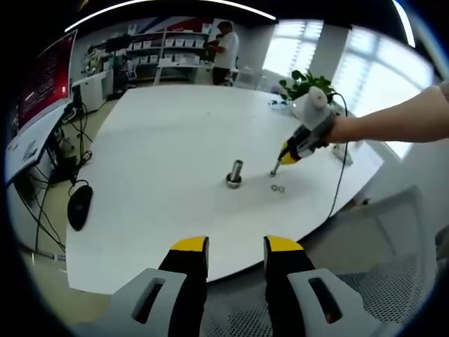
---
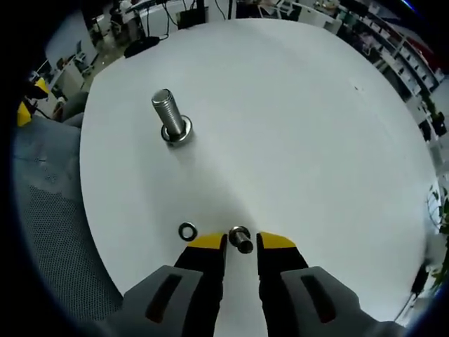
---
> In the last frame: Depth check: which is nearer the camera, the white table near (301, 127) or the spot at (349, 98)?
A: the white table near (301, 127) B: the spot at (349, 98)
A
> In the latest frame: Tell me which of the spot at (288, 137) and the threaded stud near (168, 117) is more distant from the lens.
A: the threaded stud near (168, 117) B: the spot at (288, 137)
B
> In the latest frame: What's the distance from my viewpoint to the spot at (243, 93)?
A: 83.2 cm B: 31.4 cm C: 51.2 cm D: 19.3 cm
D
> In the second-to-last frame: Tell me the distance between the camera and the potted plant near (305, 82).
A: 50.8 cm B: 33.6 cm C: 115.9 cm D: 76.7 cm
D
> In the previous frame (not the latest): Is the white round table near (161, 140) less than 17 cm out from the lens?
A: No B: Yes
A
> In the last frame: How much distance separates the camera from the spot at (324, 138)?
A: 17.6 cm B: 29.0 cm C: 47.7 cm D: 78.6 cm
A
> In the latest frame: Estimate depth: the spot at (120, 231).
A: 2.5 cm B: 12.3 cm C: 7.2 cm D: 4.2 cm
B
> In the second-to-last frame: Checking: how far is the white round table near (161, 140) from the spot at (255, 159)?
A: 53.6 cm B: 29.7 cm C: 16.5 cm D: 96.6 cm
B
